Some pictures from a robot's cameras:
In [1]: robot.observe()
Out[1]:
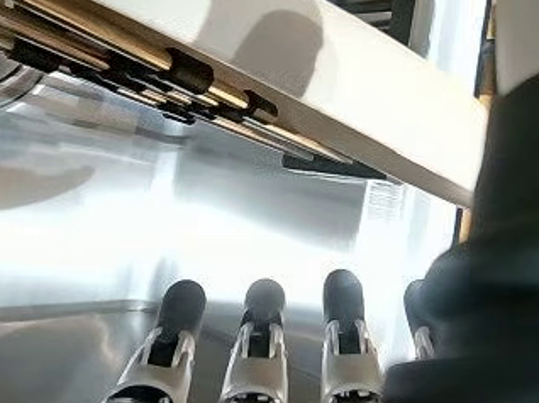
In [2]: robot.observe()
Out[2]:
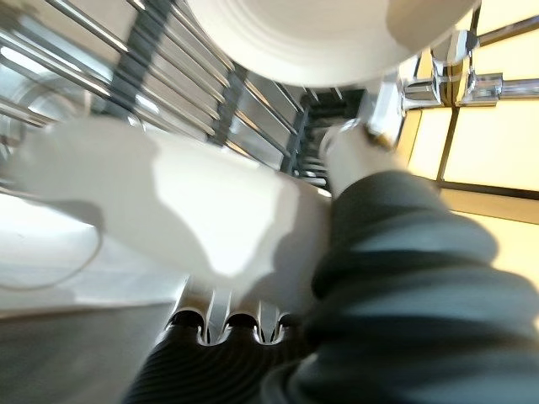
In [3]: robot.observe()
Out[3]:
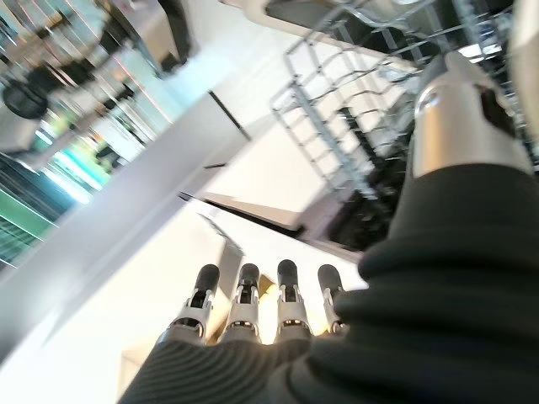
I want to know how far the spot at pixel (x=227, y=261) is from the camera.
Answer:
1.237m
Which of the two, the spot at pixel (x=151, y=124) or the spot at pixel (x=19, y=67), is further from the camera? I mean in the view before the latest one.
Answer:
the spot at pixel (x=151, y=124)
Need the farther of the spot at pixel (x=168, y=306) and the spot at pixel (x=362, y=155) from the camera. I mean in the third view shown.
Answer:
the spot at pixel (x=168, y=306)
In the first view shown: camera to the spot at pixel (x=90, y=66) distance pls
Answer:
0.195m
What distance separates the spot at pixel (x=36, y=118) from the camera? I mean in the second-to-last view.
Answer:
0.142m
